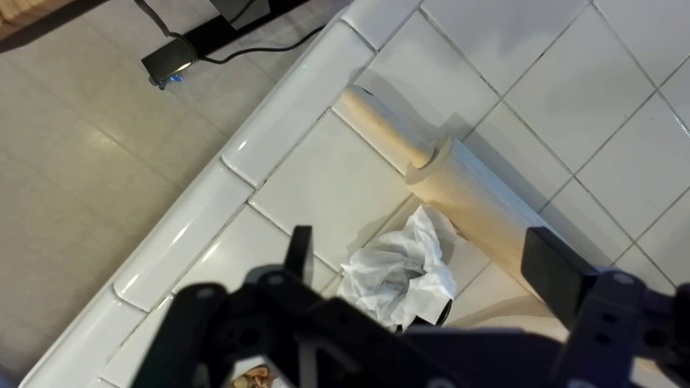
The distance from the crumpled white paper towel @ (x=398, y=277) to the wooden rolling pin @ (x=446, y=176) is 90 millimeters.
